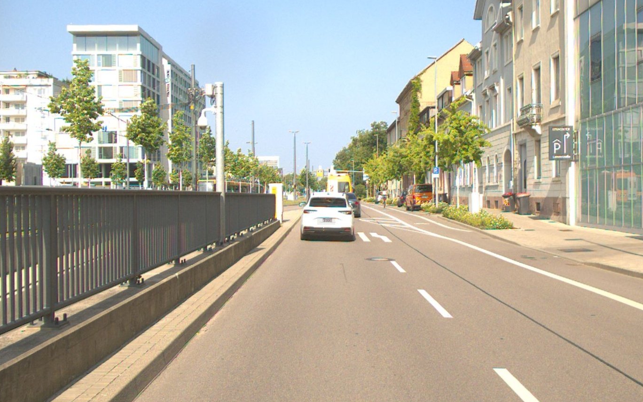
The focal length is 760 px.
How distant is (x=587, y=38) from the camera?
107 feet

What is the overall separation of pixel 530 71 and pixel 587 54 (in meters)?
8.47

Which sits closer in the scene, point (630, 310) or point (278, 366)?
point (278, 366)

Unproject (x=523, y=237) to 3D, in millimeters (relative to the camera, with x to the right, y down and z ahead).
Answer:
(7546, 1292, 28028)

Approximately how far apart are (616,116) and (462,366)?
2530 centimetres

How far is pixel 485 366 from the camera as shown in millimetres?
7051

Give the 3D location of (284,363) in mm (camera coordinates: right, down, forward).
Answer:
(-348, 1439, 7098)

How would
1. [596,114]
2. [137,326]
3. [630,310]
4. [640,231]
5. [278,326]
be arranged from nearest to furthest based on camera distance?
1. [137,326]
2. [278,326]
3. [630,310]
4. [640,231]
5. [596,114]

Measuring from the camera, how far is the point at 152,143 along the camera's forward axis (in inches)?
1482

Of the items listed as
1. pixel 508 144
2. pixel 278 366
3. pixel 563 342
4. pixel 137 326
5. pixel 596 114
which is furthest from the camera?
pixel 508 144

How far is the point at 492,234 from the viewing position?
30.3 metres

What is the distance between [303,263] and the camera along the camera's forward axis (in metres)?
17.6

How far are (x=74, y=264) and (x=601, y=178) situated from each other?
1128 inches

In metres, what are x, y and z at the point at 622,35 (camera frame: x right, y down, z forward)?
(11.65, -6.10, 28.91)

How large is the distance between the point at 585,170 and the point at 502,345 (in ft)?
89.6

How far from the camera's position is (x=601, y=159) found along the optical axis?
103 ft

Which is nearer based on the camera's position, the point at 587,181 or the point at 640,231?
the point at 640,231

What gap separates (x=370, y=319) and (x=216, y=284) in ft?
10.1

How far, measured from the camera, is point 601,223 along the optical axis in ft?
103

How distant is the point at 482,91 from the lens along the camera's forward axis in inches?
2107

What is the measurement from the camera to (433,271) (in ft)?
53.5

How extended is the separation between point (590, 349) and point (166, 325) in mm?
4482

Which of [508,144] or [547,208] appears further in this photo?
[508,144]
